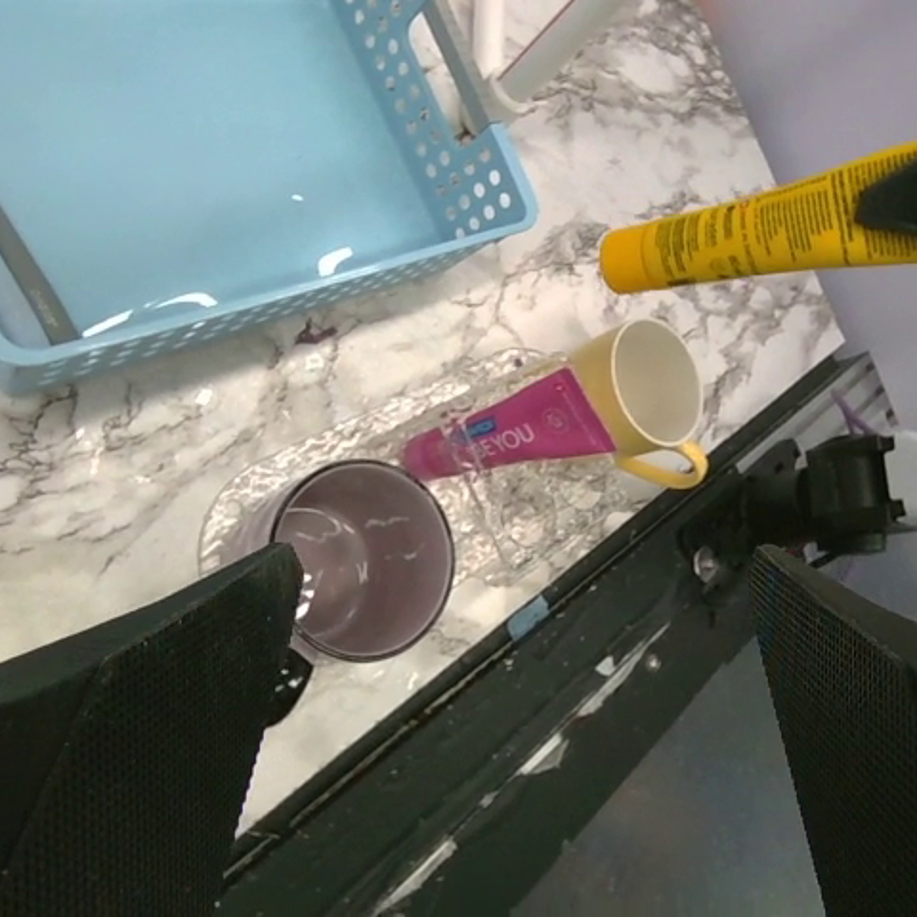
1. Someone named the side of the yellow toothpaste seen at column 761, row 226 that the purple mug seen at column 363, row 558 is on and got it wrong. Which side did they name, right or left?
right
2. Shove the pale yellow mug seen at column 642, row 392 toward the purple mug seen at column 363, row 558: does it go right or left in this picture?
left
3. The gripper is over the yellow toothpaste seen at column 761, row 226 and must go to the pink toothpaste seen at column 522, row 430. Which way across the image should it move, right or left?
left
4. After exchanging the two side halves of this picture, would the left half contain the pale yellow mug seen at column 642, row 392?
yes
